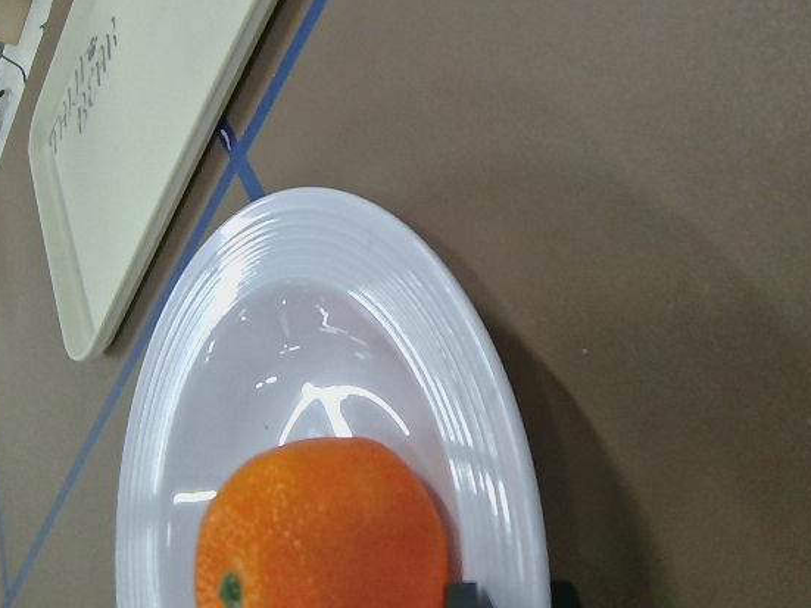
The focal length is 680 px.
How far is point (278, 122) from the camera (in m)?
0.299
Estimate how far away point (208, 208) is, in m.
0.337
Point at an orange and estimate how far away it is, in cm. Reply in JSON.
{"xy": [326, 523], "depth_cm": 15.6}
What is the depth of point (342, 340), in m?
0.211
